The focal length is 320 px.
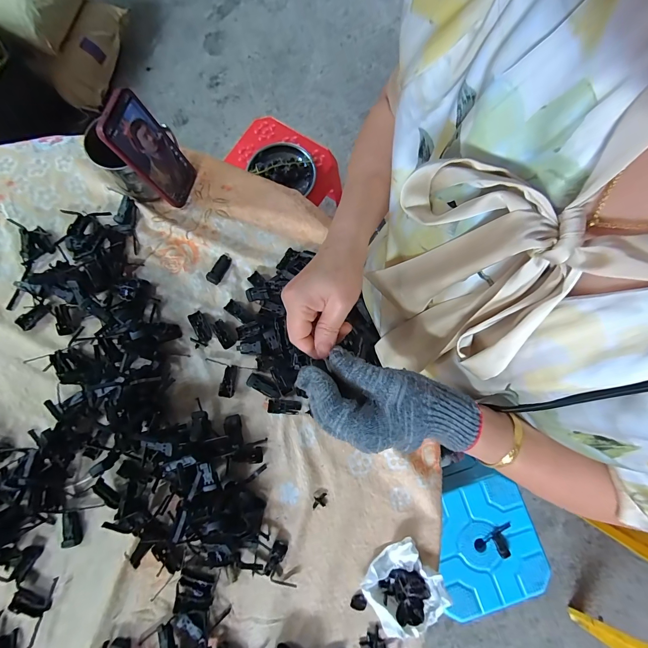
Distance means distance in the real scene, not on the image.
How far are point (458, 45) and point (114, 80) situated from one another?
6.662 feet

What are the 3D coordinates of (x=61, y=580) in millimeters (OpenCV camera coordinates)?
(-366, 357, 451)

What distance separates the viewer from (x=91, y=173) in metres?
0.553

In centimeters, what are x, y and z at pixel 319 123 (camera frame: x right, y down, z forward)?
(-2.2, -93.0, 150.0)

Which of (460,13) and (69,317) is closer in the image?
(460,13)

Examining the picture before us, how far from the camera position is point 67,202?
552 mm

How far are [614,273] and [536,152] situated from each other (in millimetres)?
81

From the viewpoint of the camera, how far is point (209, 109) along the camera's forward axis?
1.549 m

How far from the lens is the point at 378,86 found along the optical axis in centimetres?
156.9

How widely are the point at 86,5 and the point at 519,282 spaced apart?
7.176ft

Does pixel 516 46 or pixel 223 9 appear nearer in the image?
pixel 516 46

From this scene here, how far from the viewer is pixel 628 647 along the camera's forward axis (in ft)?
3.214

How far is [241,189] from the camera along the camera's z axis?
21.89 inches

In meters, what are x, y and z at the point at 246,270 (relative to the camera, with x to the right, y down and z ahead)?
(-0.127, -0.087, 0.527)

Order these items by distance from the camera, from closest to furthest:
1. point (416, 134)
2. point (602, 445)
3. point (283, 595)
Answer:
point (602, 445)
point (416, 134)
point (283, 595)

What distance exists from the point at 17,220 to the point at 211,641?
2.327 ft

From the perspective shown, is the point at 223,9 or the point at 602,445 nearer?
the point at 602,445

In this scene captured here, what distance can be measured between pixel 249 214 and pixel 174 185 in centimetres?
12.4

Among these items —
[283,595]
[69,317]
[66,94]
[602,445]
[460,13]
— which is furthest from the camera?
[66,94]

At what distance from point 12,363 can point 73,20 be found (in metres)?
1.774

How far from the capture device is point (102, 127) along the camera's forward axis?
0.401 meters

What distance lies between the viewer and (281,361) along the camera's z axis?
1.589ft

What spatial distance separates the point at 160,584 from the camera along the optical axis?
444 mm
